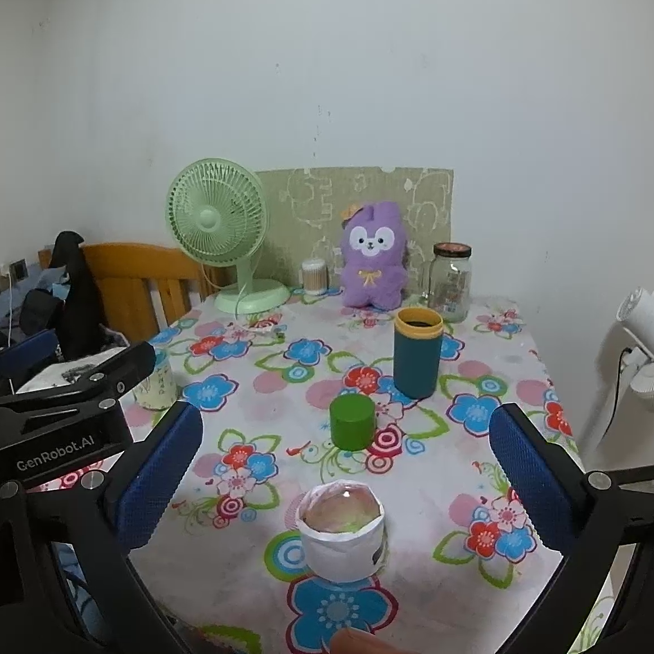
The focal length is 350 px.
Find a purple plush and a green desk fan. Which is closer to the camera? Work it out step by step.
Purple plush: at (374, 241), depth ≈ 68.7 cm
Green desk fan: at (217, 216), depth ≈ 59.2 cm
Depths: 59.2 < 68.7
Closer to the camera: green desk fan
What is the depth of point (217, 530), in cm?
26.0
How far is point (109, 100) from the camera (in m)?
0.75
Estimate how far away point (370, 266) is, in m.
0.68
